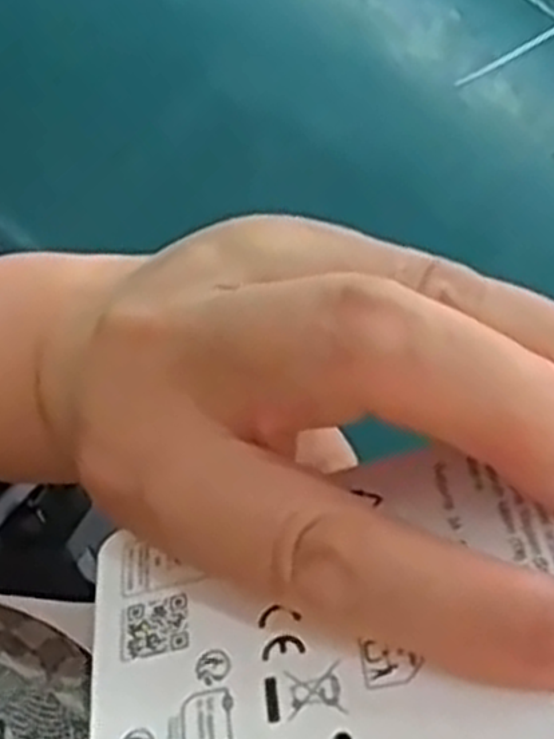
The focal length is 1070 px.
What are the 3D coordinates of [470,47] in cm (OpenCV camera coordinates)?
(8.8, -14.9, 51.4)

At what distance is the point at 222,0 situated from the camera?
0.507 m

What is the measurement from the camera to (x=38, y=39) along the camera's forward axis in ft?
1.631

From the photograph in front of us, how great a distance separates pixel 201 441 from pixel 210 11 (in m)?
0.378

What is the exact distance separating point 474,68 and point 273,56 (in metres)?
0.093

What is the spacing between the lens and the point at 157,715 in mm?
170

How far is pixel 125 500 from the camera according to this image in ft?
0.585

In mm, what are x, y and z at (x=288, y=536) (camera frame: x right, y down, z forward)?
(1, 25, 164)

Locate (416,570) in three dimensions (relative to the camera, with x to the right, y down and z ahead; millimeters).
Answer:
(20, 30, 159)

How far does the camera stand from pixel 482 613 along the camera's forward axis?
15.7cm

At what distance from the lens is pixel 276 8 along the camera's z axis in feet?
1.671

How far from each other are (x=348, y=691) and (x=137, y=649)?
3.8 centimetres

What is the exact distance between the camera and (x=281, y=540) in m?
0.164

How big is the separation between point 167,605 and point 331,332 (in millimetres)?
61

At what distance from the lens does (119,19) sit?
499 millimetres

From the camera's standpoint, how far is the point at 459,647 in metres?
0.158

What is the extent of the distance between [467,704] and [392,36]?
409 mm
